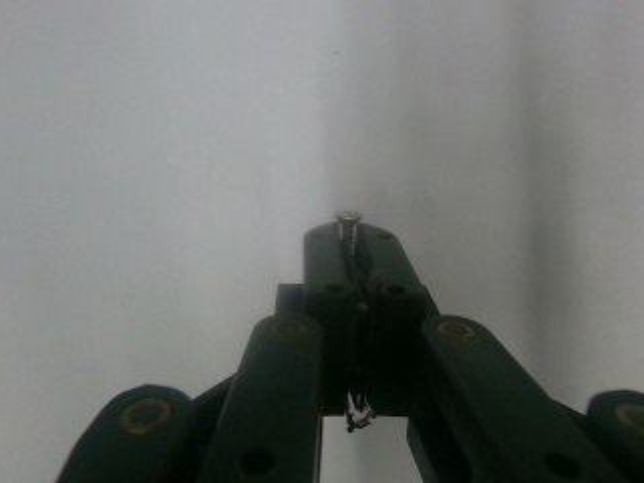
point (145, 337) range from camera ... 6 inches
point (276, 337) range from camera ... 3 inches
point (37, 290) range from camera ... 6 inches
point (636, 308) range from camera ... 7 inches
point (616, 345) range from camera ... 7 inches
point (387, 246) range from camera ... 4 inches
